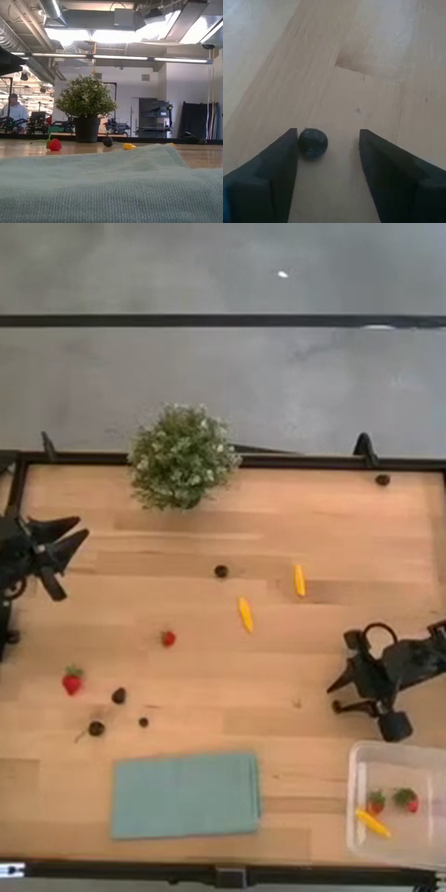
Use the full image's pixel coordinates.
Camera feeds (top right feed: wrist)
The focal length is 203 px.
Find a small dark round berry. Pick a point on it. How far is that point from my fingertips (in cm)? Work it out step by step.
Where the fingertips would meet: at (328, 146), depth ~ 10.9 cm
Small dark round berry: at (313, 142), depth ~ 9.5 cm
Ahead = object depth - fingertip depth = 9.5 - 10.9 = -1.4 cm
Right of the fingertips ~ -0.8 cm
Down from the fingertips ~ -0.4 cm
Straight-line distance = sqrt(ahead**2 + right**2 + down**2) = sqrt((-1.4)**2 + (-0.8)**2 + (-0.4)**2) = 1.7 cm
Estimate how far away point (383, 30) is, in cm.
14.7
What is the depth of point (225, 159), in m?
0.098
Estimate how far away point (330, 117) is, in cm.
10.9
